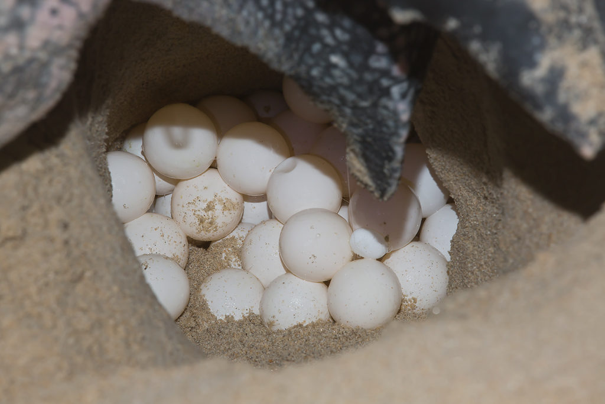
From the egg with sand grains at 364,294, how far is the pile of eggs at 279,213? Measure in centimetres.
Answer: 8.9 centimetres
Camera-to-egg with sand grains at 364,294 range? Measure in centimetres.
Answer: 56.8 centimetres
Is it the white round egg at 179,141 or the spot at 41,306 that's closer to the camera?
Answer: The spot at 41,306
